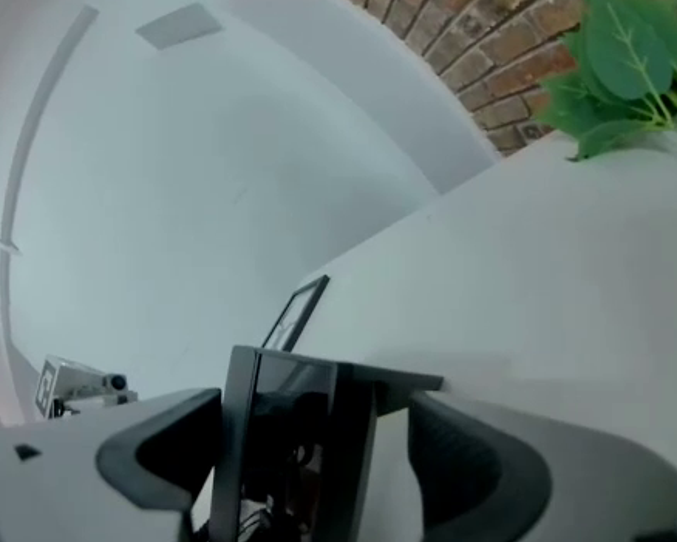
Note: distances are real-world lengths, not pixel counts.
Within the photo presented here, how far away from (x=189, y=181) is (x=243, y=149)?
207 millimetres

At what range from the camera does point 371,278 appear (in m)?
0.342

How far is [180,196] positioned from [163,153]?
159 millimetres

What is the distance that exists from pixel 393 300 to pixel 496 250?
12.1 centimetres

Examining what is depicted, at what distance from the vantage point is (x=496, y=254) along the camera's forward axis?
0.186 m

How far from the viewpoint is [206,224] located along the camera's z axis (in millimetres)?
673

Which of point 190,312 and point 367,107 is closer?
point 367,107

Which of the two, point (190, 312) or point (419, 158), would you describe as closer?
point (419, 158)

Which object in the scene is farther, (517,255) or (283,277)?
(283,277)

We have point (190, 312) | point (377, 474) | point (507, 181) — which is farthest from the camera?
point (190, 312)

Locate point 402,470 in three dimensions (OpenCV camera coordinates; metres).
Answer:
(0.044, 0.125, 0.120)

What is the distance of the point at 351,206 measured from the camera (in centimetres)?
70.5

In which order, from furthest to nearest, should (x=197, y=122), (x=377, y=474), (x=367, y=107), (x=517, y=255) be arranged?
1. (x=197, y=122)
2. (x=367, y=107)
3. (x=517, y=255)
4. (x=377, y=474)

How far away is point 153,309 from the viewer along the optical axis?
2.435 feet

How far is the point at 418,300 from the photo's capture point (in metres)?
0.234

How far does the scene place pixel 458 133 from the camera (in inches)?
20.59

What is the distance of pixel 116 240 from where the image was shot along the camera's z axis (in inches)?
25.29

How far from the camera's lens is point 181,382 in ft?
2.778

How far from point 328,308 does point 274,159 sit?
49.7 centimetres

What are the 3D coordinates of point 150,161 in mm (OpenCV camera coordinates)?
(-609, -371, 581)

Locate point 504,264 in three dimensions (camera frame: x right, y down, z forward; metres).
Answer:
(0.136, -0.005, 0.172)

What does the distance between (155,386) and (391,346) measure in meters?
1.220

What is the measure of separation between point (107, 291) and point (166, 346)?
0.353 m
